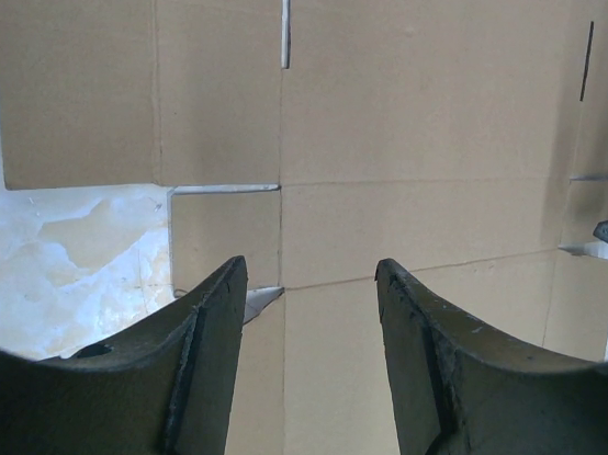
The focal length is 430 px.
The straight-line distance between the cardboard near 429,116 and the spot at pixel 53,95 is 20.6 centimeters.
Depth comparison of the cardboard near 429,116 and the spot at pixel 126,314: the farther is the cardboard near 429,116.
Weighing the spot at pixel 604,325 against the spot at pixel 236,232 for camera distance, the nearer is the spot at pixel 236,232.
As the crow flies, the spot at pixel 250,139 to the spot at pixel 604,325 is 40.4 centimeters.
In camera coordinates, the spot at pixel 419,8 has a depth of 24.9 centimeters.
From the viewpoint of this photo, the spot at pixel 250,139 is 22.1 centimeters away.
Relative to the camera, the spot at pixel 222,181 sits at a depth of 21.9 centimeters.
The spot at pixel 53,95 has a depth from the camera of 18.0 centimeters.
